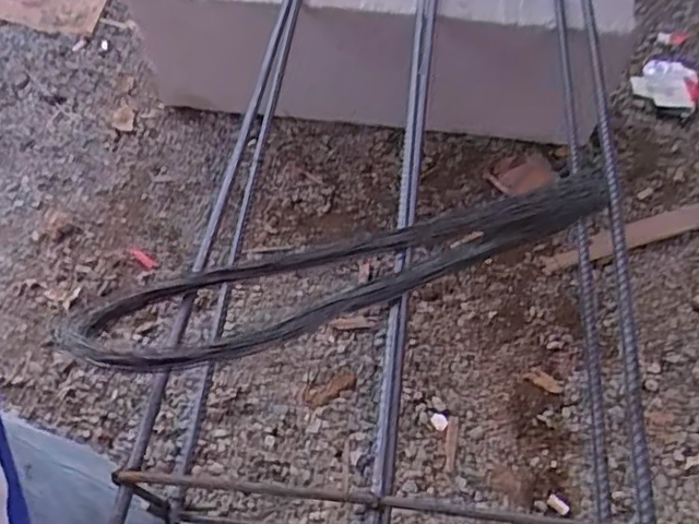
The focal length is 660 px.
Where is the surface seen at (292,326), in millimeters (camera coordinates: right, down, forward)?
(-40, 45, 459)

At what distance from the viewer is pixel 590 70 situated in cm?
85.8

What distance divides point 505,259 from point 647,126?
32.4cm

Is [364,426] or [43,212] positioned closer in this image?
[364,426]

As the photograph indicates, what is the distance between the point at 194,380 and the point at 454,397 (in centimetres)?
28.8

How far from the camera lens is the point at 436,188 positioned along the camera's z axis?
0.89 meters

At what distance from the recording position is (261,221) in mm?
845

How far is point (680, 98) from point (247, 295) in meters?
0.70

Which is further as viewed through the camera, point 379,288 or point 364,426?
point 364,426

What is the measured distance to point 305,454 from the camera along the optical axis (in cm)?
69.1

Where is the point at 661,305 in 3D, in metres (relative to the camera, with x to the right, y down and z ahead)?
(0.375, 0.052, 0.796)

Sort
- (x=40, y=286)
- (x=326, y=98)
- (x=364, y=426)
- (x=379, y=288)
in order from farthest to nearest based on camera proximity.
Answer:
(x=326, y=98) → (x=40, y=286) → (x=364, y=426) → (x=379, y=288)

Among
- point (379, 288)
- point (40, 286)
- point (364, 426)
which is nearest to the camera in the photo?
point (379, 288)

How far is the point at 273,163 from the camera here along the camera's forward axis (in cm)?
89.1

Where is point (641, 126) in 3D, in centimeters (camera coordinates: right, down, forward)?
(42.0, -19.6, 95.3)

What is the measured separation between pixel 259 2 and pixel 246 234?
0.28 m

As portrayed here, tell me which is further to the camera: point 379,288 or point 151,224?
point 151,224

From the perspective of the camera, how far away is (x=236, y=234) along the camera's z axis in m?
0.84

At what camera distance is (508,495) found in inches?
26.66

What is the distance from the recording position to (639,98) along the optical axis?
989 millimetres

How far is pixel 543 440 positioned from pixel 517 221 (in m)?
0.31

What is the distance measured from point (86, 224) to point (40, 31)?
331 mm

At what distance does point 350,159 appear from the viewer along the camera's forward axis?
899 mm
